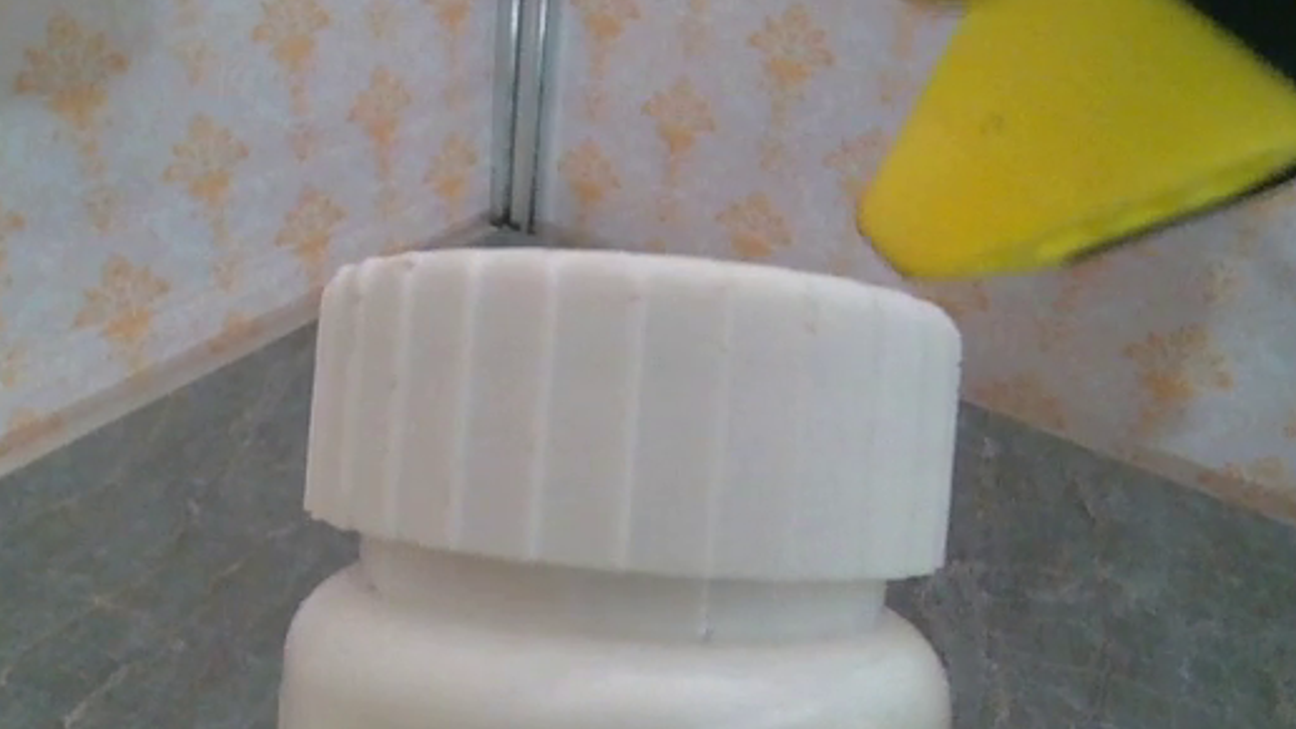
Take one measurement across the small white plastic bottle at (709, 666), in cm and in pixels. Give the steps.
True size ~ 4.1 cm
Edges: (287, 650), (942, 676)
Size in pixels = sqrt((942 - 287)**2 + (676 - 650)**2) = 656 px
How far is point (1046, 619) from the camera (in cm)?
45.5
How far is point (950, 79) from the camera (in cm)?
15.2
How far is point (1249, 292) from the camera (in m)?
0.548
